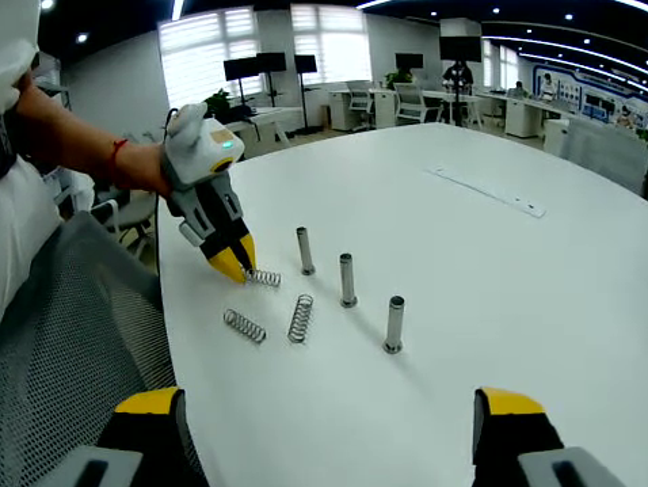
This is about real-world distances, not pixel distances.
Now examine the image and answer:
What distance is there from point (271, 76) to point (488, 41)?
5416 millimetres

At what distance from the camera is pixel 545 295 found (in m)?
0.259

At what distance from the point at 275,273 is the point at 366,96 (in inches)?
175.46

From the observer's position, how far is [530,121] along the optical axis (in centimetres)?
409.2

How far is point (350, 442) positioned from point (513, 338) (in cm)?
18.1

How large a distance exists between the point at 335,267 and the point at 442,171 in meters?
0.420

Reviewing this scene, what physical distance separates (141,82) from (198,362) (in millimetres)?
4701

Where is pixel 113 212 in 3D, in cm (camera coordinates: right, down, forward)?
(-135.4, -22.1, 146.7)

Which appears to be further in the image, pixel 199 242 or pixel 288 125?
pixel 288 125

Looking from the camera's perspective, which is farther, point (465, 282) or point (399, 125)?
point (399, 125)

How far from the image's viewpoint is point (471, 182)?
1.798 ft

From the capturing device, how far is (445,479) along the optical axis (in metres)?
0.132

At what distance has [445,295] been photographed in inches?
11.35

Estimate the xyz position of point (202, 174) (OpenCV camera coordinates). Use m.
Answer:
(-0.123, -0.071, 0.266)

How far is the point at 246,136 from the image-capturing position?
9.283 feet

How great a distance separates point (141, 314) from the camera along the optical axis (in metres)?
0.320

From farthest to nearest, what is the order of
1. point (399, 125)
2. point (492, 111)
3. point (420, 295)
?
point (492, 111), point (399, 125), point (420, 295)

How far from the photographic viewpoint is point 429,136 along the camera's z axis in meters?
0.943

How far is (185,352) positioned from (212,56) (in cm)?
480.9

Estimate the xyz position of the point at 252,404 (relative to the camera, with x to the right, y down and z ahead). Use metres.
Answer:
(-0.060, 0.133, 0.205)

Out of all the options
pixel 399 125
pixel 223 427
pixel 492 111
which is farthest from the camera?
pixel 492 111

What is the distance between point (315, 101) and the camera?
4730mm

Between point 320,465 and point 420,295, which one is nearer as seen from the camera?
point 320,465
